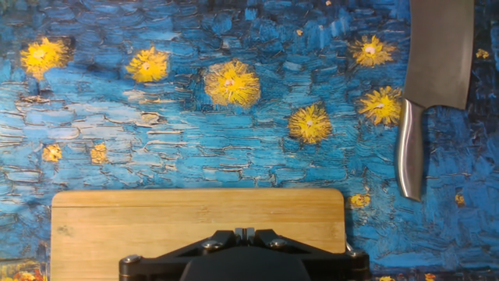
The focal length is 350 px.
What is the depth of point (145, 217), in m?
0.405
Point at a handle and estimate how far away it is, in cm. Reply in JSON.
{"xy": [409, 156], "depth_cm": 42.0}
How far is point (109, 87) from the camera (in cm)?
42.7
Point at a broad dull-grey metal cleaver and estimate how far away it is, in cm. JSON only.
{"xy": [440, 51], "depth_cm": 44.0}
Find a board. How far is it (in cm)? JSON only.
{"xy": [113, 223], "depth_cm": 40.4}
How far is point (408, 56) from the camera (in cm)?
44.2
